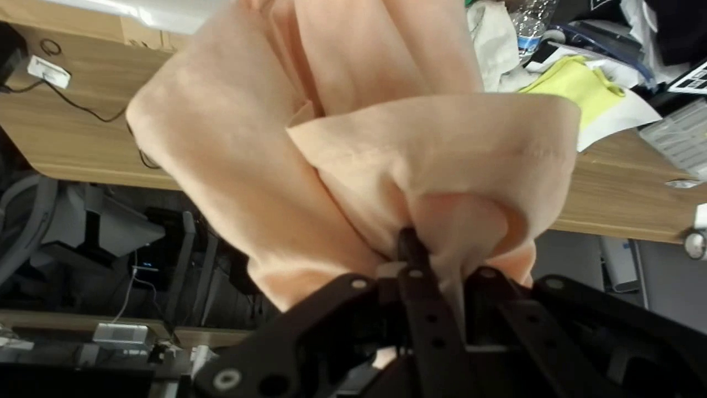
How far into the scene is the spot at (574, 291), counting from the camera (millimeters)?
It's roughly 117 millimeters from the lens.
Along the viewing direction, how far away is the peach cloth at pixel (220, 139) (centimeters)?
16.0 centimeters, roughly.
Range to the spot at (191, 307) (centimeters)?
Around 268.3 centimeters.
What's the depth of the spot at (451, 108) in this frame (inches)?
The spot at (451, 108) sits about 5.4 inches away.
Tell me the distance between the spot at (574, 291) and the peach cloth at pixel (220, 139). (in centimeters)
My estimate is 13.4 centimeters.
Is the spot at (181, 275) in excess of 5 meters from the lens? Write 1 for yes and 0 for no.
0
